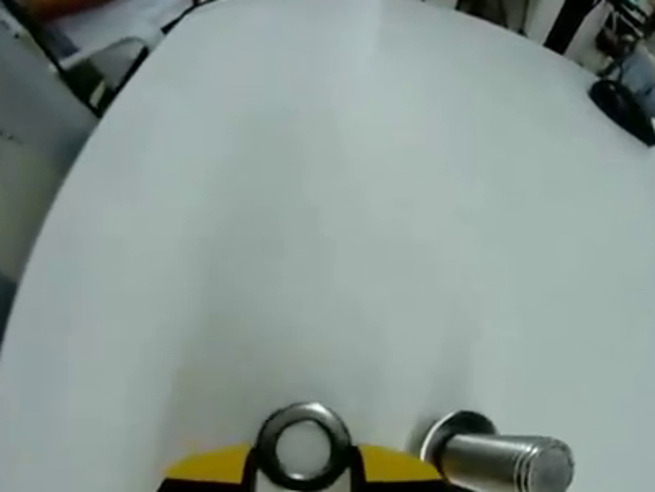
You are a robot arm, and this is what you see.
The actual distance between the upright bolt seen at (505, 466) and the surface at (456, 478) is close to 2.9 cm.
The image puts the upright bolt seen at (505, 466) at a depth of 6.7 cm.
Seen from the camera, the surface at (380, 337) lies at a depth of 13.6 cm.
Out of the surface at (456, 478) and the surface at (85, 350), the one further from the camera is the surface at (85, 350).
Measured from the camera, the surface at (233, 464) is 8.0 cm away.
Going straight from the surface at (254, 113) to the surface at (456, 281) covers 14.1 cm.
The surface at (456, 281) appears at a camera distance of 15.1 cm.
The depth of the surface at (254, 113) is 18.9 cm.
